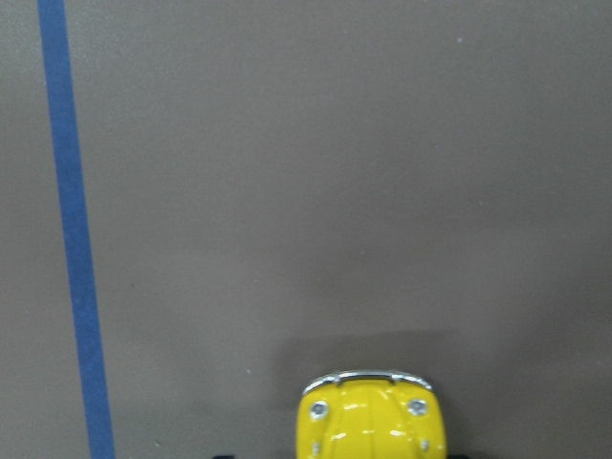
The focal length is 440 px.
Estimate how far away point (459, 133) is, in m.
0.150
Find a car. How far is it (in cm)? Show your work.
Position in the image: (370, 425)
Edges: (297, 415), (442, 415)
Apparent size = 442 - 297 = 145 px
Real size ≈ 4.7 cm
Distance from the camera = focal length · real size / apparent size = 440 · 4.7 / 145 = 14.3 cm
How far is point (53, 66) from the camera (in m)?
0.160
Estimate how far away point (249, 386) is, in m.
0.165
